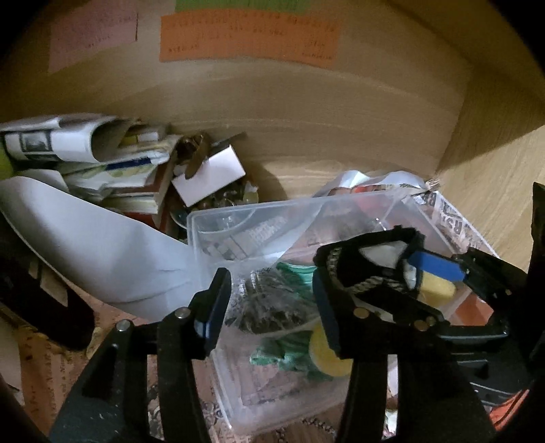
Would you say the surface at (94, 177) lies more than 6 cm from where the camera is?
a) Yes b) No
a) Yes
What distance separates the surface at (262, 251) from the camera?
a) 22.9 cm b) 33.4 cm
a) 22.9 cm
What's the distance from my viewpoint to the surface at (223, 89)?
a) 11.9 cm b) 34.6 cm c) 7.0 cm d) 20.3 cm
d) 20.3 cm
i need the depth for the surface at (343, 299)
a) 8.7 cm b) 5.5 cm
a) 8.7 cm
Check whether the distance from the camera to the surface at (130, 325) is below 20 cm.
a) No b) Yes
b) Yes
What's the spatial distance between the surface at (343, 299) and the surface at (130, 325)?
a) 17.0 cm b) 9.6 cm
b) 9.6 cm
